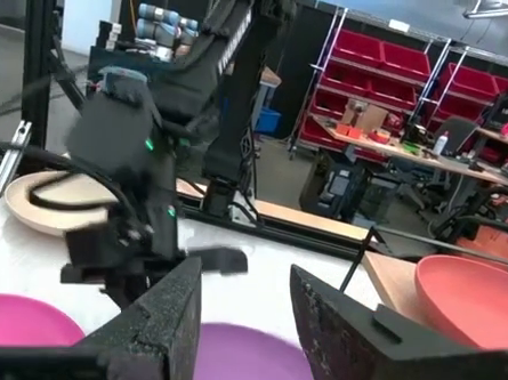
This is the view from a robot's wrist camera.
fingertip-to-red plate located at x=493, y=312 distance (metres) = 0.364
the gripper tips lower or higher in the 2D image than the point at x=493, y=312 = higher
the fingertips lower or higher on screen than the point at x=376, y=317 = higher
